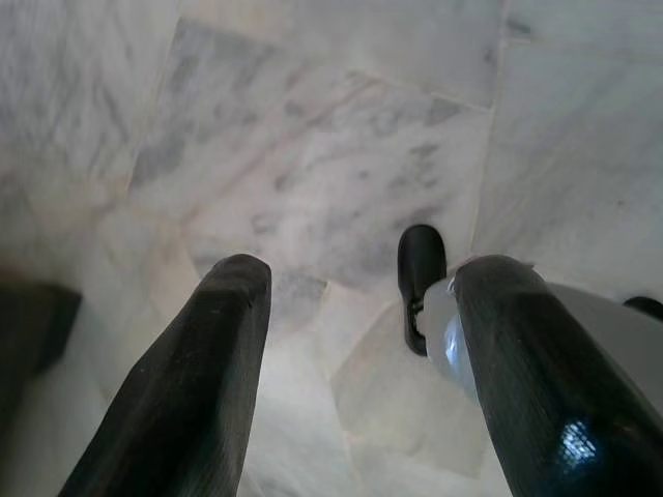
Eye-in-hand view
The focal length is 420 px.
Which is the more distant of point [436, 463] and point [513, 471]?
A) point [436, 463]
B) point [513, 471]

A) point [436, 463]

Give me the depth of point [351, 53].
A) 621 millimeters
B) 380 millimeters

A) 621 millimeters

is point [351, 343] closer than 500 millimeters to the camera
A) No
B) Yes

A) No

Depth to point [410, 313], please.
A) 383 millimeters
B) 1021 millimeters
C) 625 millimeters
D) 234 millimeters

C) 625 millimeters

